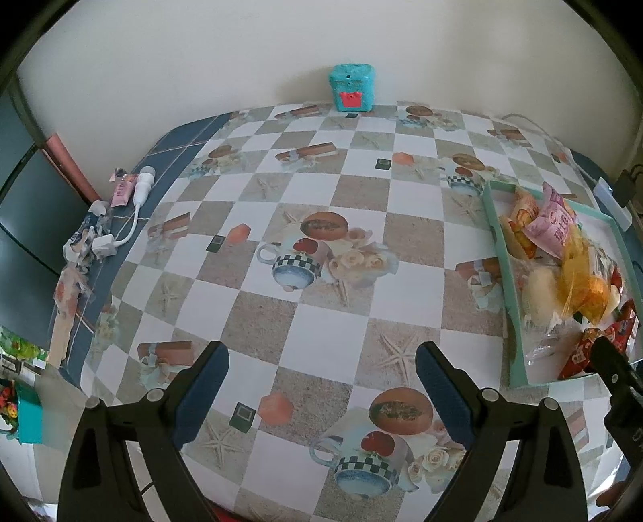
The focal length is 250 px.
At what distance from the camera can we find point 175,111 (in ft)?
1.68

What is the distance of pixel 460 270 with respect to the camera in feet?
0.71

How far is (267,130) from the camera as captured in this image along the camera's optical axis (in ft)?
1.34

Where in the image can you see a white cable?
(136, 215)

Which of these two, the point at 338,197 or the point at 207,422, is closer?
the point at 207,422

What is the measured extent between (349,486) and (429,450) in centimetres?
6.9

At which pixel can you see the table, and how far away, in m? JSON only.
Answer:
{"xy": [321, 321], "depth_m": 0.216}

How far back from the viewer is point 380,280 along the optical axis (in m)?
0.23

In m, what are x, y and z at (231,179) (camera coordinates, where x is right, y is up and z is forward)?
(-0.137, 0.149, 0.343)

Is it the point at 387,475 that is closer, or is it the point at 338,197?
the point at 387,475

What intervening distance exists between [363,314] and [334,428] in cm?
10.1

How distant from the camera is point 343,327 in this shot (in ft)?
0.69

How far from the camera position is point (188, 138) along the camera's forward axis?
0.48m

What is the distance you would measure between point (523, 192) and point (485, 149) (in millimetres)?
147

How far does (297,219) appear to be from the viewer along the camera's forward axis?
27.9 cm

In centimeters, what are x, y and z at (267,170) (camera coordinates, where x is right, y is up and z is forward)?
(-7.9, 15.7, 33.8)

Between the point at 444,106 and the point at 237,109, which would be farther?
the point at 237,109

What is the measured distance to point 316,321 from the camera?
21.7cm

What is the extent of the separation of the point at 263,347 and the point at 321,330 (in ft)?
0.18
